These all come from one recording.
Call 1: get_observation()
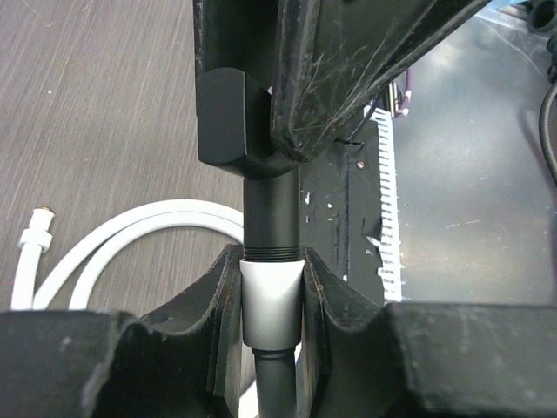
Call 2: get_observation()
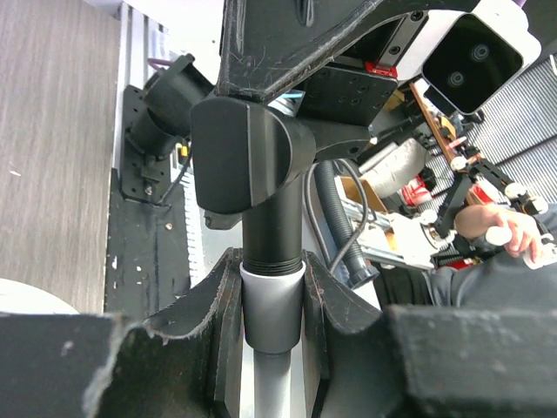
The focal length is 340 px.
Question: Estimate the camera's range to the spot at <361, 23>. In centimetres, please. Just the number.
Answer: 10.7

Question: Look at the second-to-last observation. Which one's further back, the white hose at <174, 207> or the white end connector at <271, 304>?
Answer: white hose

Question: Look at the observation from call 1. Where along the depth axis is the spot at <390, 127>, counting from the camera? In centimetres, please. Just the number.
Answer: 48.0

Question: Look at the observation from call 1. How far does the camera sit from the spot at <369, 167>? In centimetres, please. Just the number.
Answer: 44.2

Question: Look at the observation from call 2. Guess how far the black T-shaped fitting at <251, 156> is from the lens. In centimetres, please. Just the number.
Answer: 8.5

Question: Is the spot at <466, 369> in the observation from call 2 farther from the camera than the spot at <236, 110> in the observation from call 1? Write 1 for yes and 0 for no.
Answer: 0

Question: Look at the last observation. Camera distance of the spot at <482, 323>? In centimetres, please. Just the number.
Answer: 3.3

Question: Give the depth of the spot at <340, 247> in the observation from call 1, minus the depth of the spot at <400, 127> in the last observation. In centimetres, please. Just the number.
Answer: -281.0

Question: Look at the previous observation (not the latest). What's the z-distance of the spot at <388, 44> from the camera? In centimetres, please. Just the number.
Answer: 7.9

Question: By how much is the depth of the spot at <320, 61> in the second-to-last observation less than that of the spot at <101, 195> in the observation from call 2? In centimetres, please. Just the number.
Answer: 33.9

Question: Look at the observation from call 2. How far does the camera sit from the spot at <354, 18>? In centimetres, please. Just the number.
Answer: 10.3

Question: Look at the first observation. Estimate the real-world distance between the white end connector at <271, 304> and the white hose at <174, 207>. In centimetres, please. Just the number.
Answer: 25.6

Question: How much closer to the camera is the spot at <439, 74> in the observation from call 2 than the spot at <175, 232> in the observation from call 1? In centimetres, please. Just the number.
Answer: 15.1

